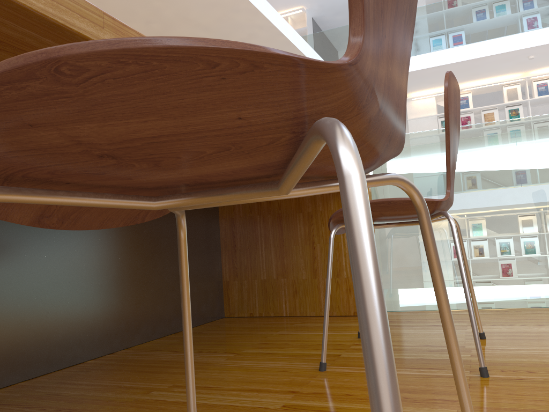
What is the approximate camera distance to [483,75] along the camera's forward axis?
7.31 m

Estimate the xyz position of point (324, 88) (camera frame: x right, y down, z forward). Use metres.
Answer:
(0.03, -0.06, 0.26)

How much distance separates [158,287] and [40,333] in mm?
538

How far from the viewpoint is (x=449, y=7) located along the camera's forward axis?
270 inches

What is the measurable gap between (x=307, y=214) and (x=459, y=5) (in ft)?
19.9

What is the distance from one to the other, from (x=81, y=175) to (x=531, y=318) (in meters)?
1.71

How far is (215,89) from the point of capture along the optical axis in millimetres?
233

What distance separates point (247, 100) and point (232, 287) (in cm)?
204

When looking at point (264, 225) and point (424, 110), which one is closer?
point (264, 225)

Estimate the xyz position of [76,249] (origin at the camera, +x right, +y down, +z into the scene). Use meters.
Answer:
(-0.60, 0.13, 1.45)

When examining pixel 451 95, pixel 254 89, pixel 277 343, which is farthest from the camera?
pixel 277 343

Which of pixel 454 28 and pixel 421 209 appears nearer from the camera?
pixel 421 209

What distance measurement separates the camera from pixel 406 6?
15.3 inches

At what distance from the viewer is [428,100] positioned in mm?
7956

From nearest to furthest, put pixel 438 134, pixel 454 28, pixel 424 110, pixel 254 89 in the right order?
pixel 254 89 → pixel 438 134 → pixel 454 28 → pixel 424 110

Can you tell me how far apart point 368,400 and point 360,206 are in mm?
808

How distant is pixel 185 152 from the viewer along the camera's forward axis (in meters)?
0.29

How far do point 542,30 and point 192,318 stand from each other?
641 centimetres

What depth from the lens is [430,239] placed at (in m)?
0.48

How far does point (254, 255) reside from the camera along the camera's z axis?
2.19 m

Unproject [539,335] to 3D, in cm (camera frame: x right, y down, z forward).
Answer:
(77, 38, 138)

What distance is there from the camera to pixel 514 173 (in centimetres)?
194

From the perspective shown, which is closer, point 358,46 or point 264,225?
point 358,46
